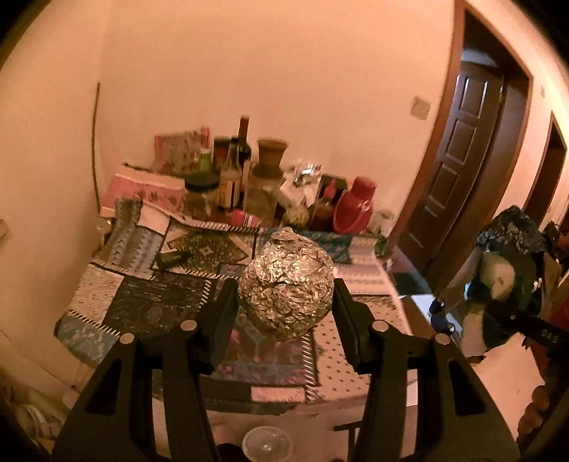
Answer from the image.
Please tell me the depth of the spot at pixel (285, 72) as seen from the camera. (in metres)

The camera is separated from the spot at pixel (285, 72) by 0.628 m.

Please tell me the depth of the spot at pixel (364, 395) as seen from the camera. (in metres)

The camera is separated from the spot at pixel (364, 395) by 0.281 m.

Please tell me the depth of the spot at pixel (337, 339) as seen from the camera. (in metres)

The camera is separated from the spot at pixel (337, 339) by 0.373 m.

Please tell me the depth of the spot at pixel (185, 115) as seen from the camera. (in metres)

The camera is separated from the spot at pixel (185, 115) by 0.695 m.

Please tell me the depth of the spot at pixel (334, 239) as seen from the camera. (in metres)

The camera is separated from the spot at pixel (334, 239) by 0.596 m.

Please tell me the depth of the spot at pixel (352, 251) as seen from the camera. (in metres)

The camera is separated from the spot at pixel (352, 251) by 0.611 m.

